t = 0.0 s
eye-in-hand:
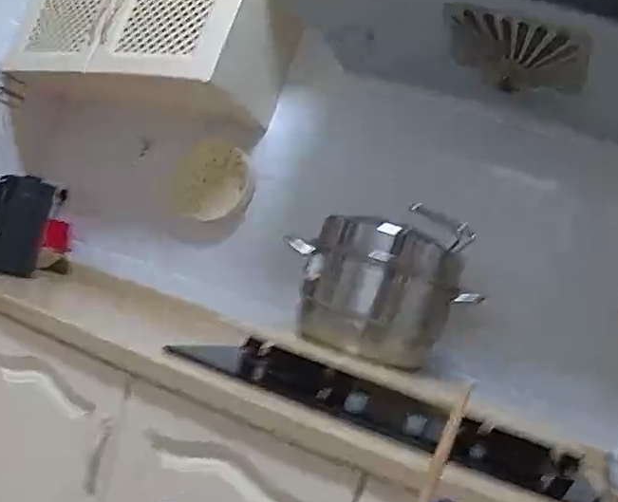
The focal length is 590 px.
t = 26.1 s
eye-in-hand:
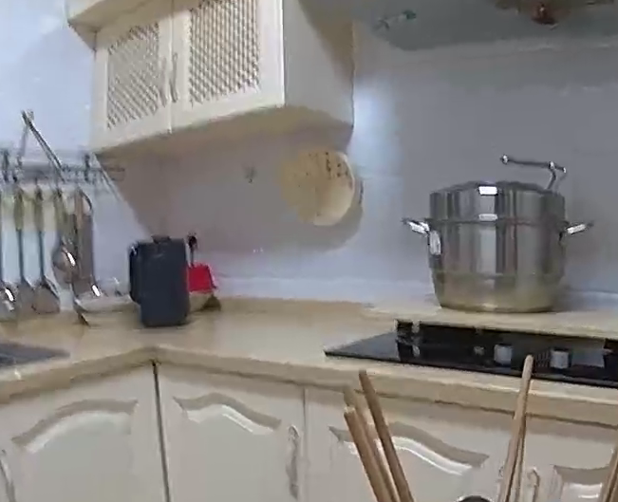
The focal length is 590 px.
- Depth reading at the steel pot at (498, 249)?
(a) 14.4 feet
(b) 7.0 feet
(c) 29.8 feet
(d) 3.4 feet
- d
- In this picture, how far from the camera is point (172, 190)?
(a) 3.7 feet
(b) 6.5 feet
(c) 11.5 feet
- b
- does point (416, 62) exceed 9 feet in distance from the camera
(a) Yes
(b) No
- b
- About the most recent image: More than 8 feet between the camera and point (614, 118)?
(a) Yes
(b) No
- b
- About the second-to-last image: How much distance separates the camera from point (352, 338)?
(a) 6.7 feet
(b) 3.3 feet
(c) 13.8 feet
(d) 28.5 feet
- b
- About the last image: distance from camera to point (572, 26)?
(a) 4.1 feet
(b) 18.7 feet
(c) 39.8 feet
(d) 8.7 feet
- a
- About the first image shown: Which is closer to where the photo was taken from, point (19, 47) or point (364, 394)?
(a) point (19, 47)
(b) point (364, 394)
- b
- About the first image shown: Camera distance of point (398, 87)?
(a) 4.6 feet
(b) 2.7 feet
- a
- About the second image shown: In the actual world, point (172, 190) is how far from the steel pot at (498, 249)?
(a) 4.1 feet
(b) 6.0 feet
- a
